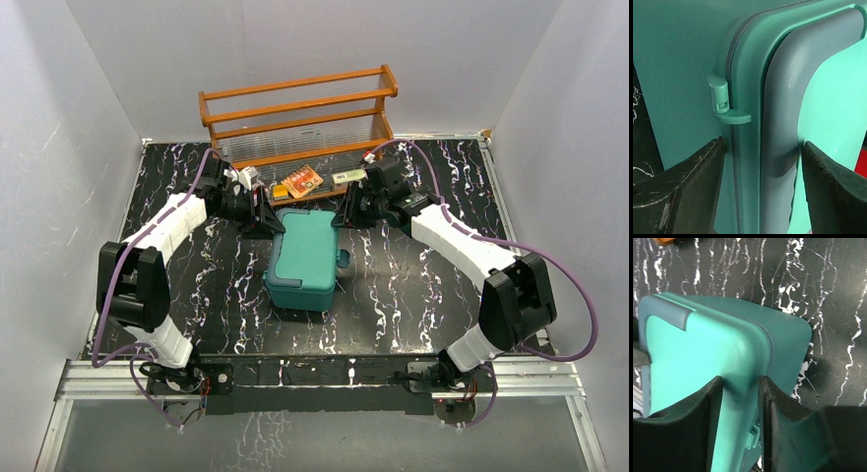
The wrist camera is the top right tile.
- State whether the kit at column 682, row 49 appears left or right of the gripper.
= left
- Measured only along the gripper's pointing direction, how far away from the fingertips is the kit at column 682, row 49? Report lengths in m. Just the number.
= 0.043
